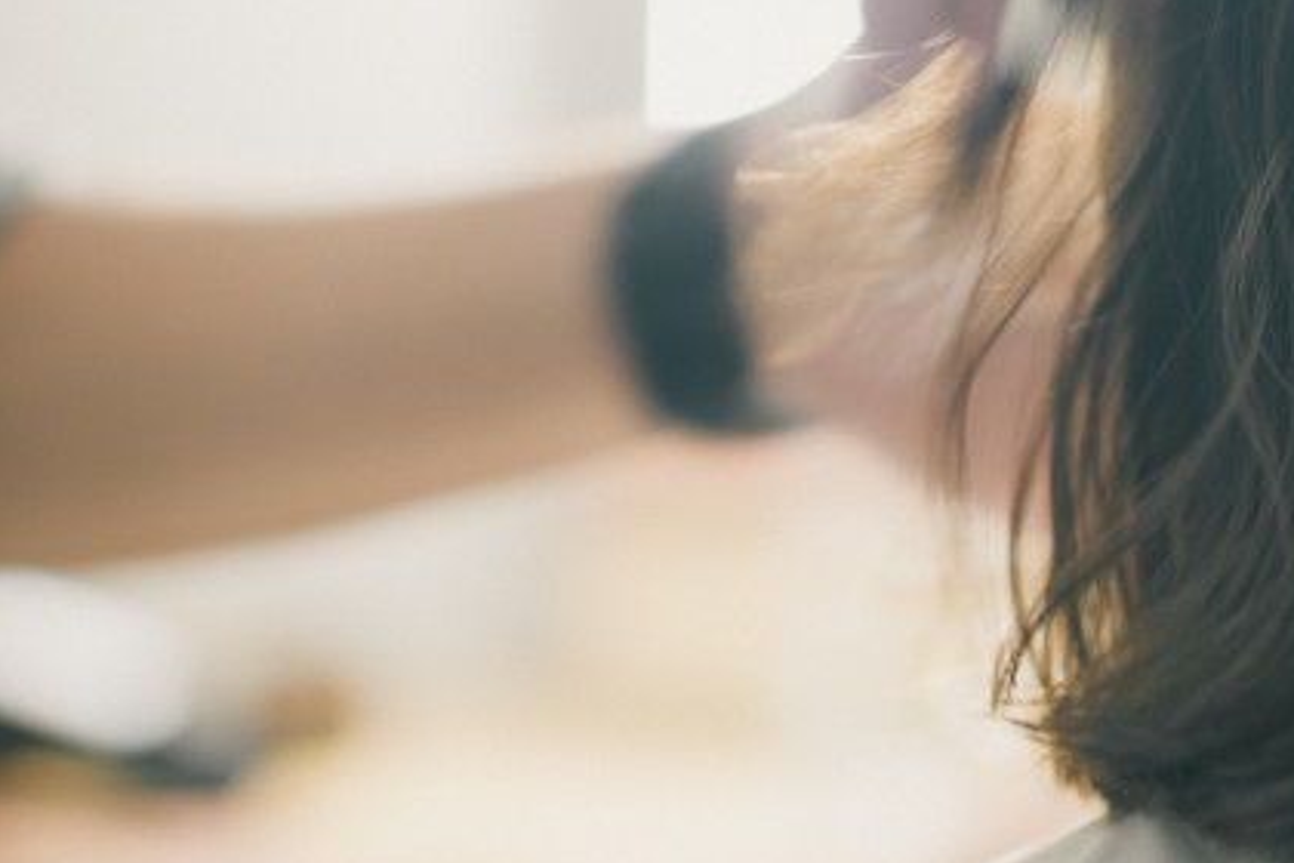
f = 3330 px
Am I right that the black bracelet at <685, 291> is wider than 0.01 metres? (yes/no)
Yes

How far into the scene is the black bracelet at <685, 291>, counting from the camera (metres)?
Looking through the camera, the black bracelet at <685, 291> is about 0.697 metres away.

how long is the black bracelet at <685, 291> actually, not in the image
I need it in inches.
The object referred to as the black bracelet at <685, 291> is roughly 2.4 inches long.

